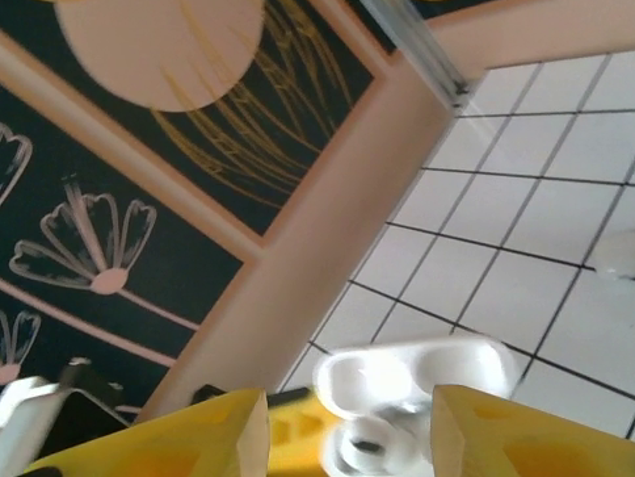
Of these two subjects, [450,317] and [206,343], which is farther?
[206,343]

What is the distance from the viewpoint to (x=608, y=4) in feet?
1.900

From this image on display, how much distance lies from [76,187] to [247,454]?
60.7 cm

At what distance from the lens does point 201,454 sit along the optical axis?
69 mm

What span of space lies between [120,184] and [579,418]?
0.547m

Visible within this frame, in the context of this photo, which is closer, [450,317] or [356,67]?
[450,317]

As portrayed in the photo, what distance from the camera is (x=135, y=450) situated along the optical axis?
0.235ft

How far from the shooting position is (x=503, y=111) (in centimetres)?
71.1

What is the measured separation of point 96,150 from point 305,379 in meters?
0.383

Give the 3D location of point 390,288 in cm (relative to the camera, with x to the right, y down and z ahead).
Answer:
(9.4, 6.3, 66.3)

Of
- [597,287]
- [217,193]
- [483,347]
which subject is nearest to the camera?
[483,347]

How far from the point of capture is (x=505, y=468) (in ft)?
0.205

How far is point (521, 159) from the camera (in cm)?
63.1

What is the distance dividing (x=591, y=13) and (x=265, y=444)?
2.254ft

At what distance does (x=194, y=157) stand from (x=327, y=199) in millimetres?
210

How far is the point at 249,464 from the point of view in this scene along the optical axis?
79 mm

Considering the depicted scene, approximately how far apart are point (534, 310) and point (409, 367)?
0.394m

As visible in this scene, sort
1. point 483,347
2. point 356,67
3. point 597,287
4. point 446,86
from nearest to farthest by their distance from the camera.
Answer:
point 483,347 → point 597,287 → point 356,67 → point 446,86

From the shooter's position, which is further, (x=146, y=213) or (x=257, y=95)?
(x=257, y=95)

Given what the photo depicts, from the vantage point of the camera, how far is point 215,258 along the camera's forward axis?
28.03 inches

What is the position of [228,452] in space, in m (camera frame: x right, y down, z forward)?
(-0.011, 0.028, 0.068)

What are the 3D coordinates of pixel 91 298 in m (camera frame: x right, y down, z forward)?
(-0.274, 0.073, 0.640)

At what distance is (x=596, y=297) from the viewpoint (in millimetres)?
462
